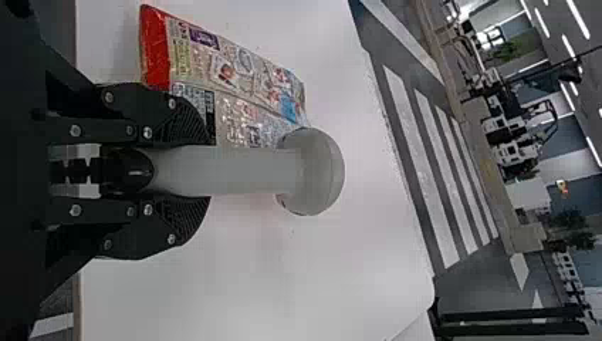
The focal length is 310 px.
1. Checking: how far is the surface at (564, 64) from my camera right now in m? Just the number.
5.14
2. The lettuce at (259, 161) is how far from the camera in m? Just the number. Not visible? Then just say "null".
null
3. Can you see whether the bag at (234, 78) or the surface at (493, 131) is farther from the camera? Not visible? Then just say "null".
surface at (493, 131)
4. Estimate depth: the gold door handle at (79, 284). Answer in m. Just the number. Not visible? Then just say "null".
null
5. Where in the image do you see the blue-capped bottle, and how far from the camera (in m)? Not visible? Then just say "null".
null
